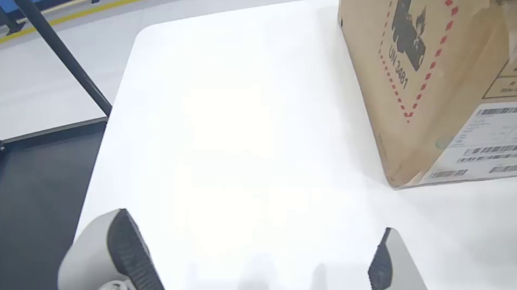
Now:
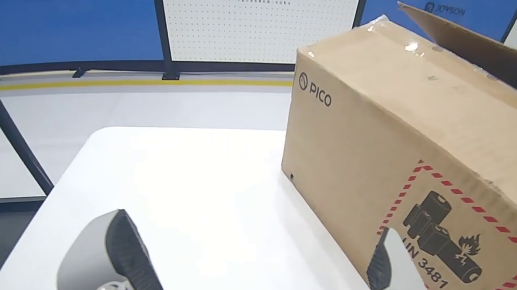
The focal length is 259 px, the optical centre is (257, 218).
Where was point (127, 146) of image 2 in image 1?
[173, 40]
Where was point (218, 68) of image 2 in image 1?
out of view
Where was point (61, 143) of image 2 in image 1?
[99, 76]
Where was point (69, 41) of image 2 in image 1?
out of view
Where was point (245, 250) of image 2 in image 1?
[309, 120]
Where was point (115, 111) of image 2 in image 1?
[141, 31]
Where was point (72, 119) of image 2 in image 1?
[103, 49]
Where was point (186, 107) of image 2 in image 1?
[213, 11]
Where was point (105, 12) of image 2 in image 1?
out of view
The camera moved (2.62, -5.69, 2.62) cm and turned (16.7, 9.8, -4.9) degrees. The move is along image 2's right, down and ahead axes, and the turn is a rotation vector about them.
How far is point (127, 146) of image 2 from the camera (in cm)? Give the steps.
In image 1: (173, 40)
Lens distortion: too large to triangulate
Depth by eye ≈ 41.8 cm
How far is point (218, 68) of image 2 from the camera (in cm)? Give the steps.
In image 1: out of view, so can't triangulate
Depth by eye ≈ 214.3 cm
